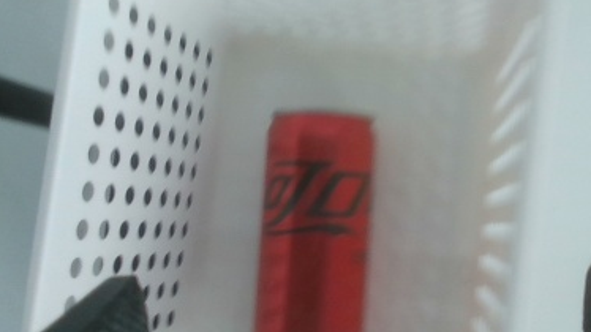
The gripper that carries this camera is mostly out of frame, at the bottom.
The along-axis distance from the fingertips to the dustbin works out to 18 cm.
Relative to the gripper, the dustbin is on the left.
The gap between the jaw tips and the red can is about 20 cm.
